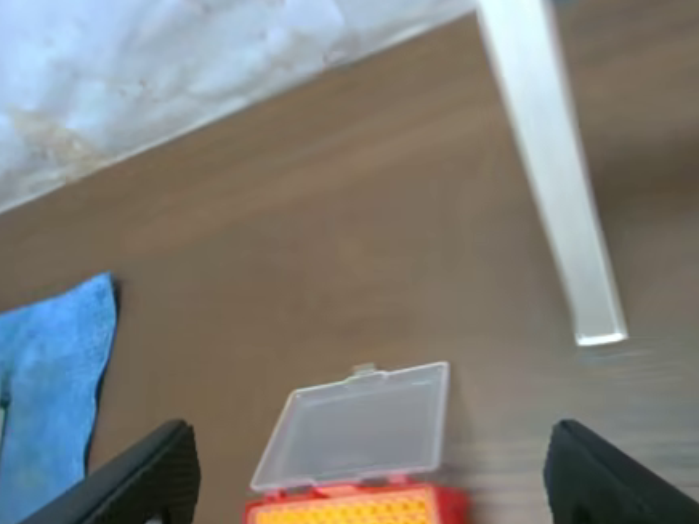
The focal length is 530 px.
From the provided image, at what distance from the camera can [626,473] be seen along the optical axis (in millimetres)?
72

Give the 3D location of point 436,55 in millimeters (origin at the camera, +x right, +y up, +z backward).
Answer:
(80, 189, -477)

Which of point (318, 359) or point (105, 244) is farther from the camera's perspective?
point (105, 244)

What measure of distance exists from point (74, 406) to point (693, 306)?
0.523m

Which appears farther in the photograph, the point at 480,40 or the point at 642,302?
the point at 480,40

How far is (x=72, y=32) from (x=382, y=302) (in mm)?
400

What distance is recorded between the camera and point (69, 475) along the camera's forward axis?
47.7cm

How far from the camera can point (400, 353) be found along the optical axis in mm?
372

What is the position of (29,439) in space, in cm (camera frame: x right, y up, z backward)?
(-31.4, -17.5, -52.4)

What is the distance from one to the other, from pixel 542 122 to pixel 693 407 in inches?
7.45

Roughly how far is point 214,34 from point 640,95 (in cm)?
38.1

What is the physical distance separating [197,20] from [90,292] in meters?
0.296

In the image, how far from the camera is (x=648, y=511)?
0.063 metres

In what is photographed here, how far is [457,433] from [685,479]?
125 mm

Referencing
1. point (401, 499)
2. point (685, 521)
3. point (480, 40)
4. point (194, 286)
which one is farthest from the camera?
point (194, 286)

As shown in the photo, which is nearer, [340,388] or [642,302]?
[642,302]

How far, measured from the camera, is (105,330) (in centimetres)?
53.5

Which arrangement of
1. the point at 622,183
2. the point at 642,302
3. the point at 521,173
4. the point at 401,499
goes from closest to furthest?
the point at 401,499 → the point at 642,302 → the point at 622,183 → the point at 521,173

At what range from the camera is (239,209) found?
0.518m

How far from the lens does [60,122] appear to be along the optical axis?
0.614 metres

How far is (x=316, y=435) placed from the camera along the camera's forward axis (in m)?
0.354

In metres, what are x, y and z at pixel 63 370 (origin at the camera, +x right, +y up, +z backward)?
(-0.290, -0.111, -0.543)

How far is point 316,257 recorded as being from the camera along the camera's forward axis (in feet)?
1.465
